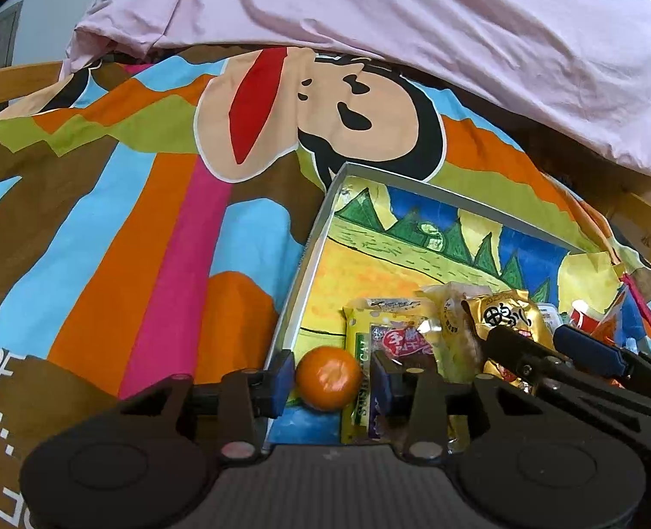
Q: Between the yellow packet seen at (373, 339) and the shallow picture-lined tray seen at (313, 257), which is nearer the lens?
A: yellow packet
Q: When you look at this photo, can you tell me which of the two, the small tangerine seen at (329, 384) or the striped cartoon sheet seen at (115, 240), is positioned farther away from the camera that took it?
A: striped cartoon sheet
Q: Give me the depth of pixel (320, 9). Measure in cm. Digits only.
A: 39.5
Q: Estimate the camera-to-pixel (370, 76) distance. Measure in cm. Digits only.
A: 37.7
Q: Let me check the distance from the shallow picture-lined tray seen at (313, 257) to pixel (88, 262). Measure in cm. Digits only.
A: 15.0
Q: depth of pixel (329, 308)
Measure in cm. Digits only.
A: 20.9
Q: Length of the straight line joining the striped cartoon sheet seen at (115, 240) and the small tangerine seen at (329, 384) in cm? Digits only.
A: 16.1
